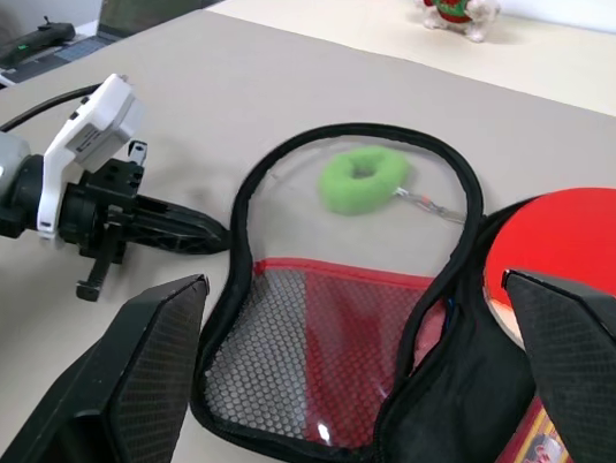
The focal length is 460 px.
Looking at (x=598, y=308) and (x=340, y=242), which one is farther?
(x=340, y=242)

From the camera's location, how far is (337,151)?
0.388m

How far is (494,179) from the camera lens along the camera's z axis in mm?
356

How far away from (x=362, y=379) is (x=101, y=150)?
0.658ft

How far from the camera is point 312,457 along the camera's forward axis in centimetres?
21.1

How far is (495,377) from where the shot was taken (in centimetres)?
22.6

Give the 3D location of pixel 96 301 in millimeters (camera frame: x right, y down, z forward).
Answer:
(-131, 43, 277)

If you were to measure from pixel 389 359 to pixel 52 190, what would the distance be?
216 mm

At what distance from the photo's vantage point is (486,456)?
0.660ft

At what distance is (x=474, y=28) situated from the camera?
1.728ft

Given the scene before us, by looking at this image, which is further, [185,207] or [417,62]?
[417,62]

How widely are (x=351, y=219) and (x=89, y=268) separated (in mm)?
187

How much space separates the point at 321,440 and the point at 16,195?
228mm

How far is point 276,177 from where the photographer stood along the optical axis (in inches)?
14.50

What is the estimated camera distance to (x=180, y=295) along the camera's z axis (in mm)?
88

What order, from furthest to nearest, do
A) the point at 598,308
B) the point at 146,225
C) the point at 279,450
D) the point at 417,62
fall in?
the point at 417,62 > the point at 146,225 > the point at 279,450 > the point at 598,308

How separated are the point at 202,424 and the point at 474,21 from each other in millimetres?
502

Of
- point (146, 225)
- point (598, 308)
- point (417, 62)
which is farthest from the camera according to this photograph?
point (417, 62)

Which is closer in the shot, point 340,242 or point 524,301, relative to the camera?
point 524,301

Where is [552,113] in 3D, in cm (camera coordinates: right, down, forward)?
(22.9, -11.1, 42.7)

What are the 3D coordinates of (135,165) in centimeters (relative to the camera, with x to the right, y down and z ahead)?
(-11.4, -4.4, 30.0)

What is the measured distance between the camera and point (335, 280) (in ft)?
0.941

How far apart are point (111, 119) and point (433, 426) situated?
0.785 ft
